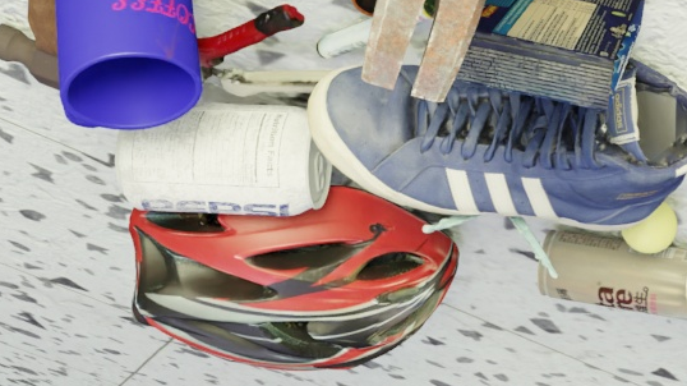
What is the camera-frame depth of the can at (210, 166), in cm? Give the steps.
Edges: (114, 161), (331, 167)
Physical size across the line of sight ~ 15.4 cm
Size in the image = sqrt((331 - 114)**2 + (167 - 161)**2) = 217 px
Focal length ~ 1170 px
Depth = focal length * physical size / size in the image = 1170 * 15.4 / 217 = 83.0 cm
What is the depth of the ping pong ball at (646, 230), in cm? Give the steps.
Edges: (627, 246), (676, 213)
Physical size across the line of sight ~ 4.2 cm
Size in the image = sqrt((676 - 627)**2 + (246 - 213)**2) = 59 px
Depth = focal length * physical size / size in the image = 1170 * 4.2 / 59 = 83.3 cm
